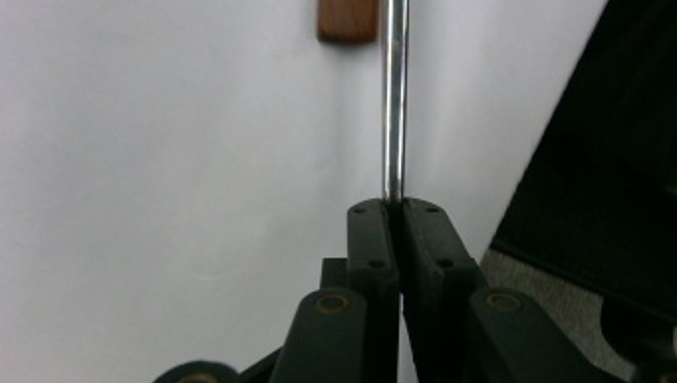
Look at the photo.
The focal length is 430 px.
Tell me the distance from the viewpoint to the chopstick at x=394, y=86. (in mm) around 87 millimetres
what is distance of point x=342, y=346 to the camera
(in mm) around 58 millimetres
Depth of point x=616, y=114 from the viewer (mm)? around 191 millimetres
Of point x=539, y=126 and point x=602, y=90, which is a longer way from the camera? point x=602, y=90
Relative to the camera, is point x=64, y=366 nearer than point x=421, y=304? no
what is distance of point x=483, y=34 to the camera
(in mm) around 118 millimetres
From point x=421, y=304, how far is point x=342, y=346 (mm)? around 27 millimetres
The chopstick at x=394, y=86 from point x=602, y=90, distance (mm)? around 145 millimetres
